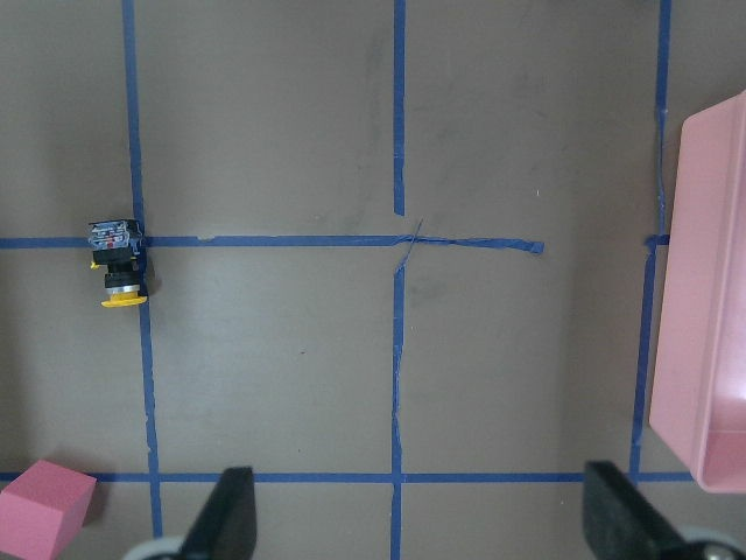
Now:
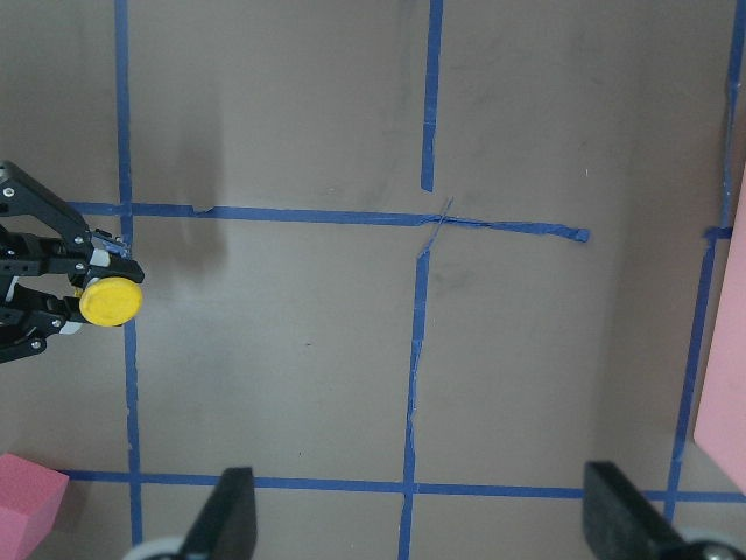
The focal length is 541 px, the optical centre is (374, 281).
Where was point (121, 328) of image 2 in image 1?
[139, 345]
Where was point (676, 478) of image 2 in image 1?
[637, 461]
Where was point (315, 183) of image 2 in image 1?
[302, 212]
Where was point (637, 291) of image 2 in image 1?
[589, 294]
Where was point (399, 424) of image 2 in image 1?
[385, 420]
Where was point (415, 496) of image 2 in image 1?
[403, 485]
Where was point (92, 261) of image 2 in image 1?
moved
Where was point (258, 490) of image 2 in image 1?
[261, 486]
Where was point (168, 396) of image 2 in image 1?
[181, 403]
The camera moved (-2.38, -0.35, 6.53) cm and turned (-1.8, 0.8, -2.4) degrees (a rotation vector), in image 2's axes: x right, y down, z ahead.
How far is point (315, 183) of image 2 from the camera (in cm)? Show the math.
Match in image 1: (302, 212)
Lens distortion: small
Corrected for the turn = (302, 212) rotated by (1.8, -0.8, 2.4) degrees = (297, 191)
Disparity in x = 297 - 315 = -18 px
Pixels from centre = 297 - 374 = -77 px
Depth = (focal length * move right - pixels from centre * move ahead) / disparity = (541 * (-2.38) - (-77) * 6.53) / (-18) = (-1287.58 - (-502.81)) / (-18) = -784.77 / (-18) = 43.6 cm
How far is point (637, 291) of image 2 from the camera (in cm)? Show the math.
Match in image 1: (589, 294)
Lens distortion: small
Corrected for the turn = (589, 294) rotated by (1.8, -0.8, 2.4) degrees = (580, 286)
Disparity in x = 580 - 637 = -57 px
Pixels from centre = 580 - 374 = 206 px
Depth = (focal length * move right - pixels from centre * move ahead) / disparity = (541 * (-2.38) - 206 * 6.53) / (-57) = (-1287.58 - 1345.18) / (-57) = -2632.76 / (-57) = 46.2 cm
